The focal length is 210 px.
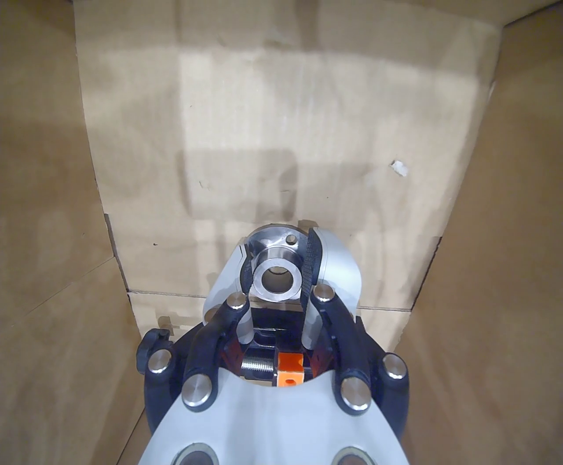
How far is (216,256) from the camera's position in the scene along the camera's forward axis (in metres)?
0.147

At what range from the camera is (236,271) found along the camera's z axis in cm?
10.4

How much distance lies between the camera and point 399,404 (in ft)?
0.218

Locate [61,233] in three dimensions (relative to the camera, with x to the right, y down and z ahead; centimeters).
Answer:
(-11.3, -0.1, 10.8)

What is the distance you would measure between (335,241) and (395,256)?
0.219 feet

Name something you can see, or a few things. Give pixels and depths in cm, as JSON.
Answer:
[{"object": "box", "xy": [282, 132], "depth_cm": 11.6}]

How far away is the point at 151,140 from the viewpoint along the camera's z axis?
0.384 ft

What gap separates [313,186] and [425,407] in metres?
0.150

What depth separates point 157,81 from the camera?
0.345ft

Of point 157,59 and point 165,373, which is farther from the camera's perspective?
point 157,59

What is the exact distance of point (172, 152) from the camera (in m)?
0.120

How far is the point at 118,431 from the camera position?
156 mm

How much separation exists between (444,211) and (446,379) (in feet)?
0.317

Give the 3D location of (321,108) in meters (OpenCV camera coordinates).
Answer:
(0.023, -0.066, 0.111)

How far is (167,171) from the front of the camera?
0.124m

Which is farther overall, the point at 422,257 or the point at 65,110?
the point at 422,257

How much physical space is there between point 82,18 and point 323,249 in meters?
0.166
